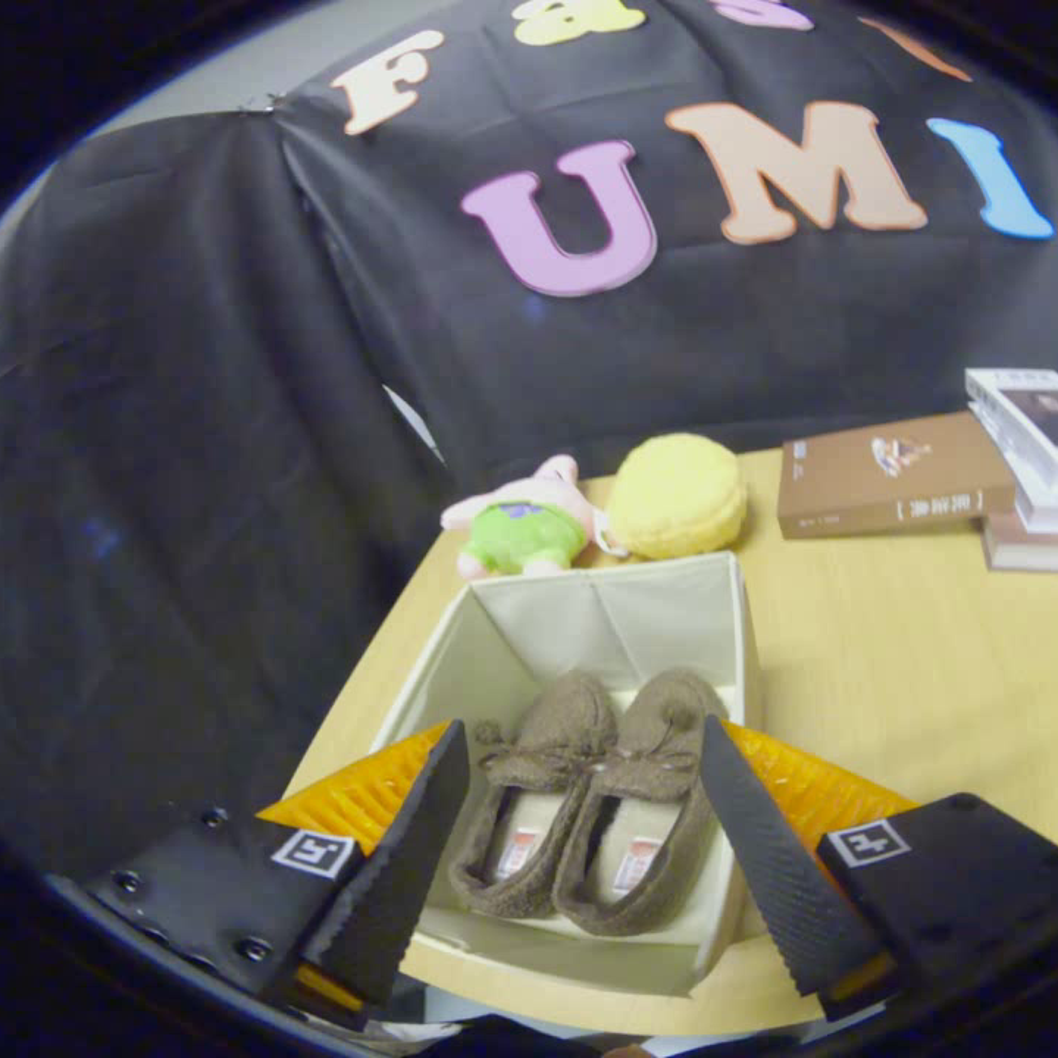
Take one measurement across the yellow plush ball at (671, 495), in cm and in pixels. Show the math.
Real size ≈ 14.5 cm
Opposite edges: (612, 495), (745, 495)
Size in the image = 745 - 612 = 133 px
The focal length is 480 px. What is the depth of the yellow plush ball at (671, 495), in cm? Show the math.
Depth = focal length * real size / size in the image = 480 * 14.5 / 133 = 52.3 cm
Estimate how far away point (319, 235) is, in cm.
63.8
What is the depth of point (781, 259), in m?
0.58
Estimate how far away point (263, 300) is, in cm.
56.7
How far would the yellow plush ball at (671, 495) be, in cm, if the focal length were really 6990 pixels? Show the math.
Depth = focal length * real size / size in the image = 6990 * 14.5 / 133 = 762.1 cm
